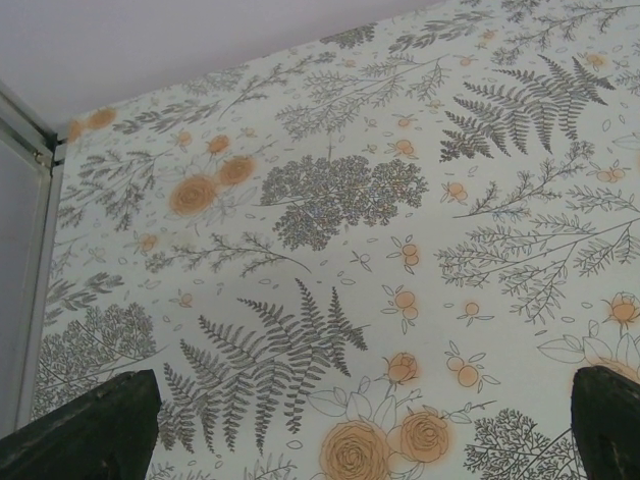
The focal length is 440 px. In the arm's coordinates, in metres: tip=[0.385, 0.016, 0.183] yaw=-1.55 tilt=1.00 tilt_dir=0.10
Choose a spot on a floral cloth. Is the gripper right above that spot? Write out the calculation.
Floral cloth: at (440, 209)
Where the gripper would land: (409, 464)
Gap right in the picture ≈ 0.034 m
Gap up in the picture ≈ 0.165 m
Picture right, in the arm's axes = (cos(yaw), sin(yaw)) = (cos(-1.55), sin(-1.55)) = (0.021, -1.000)
Picture up, in the arm's axes = (-sin(yaw), cos(yaw)) = (1.000, 0.021)
Move = gap right * picture right + gap up * picture up = 0.034 * (0.021, -1.000) + 0.165 * (1.000, 0.021) = (0.166, -0.031) m
Target = tip + move = (0.385, 0.016) + (0.166, -0.031) = (0.551, -0.015) m
Length of the move = sqrt(0.166^2 + (-0.031)^2) = 0.169 m
Lined up (within 0.02 m)? 0.169 >= 0.02, so no
